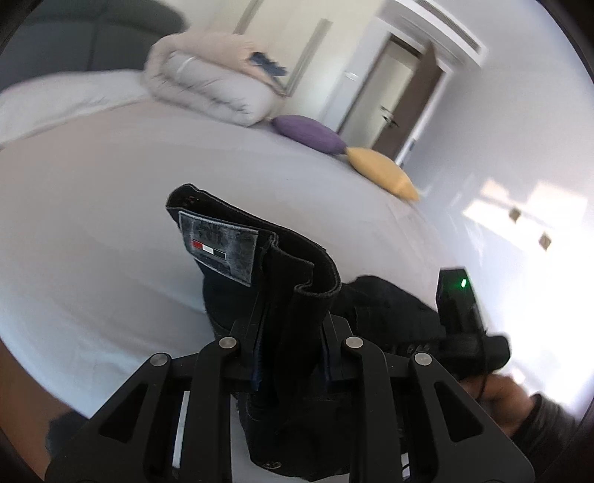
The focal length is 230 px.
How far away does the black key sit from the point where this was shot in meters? This photo doesn't show any black key.
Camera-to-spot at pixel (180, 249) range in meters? The spot at pixel (180, 249) has a depth from the camera of 0.276 m.
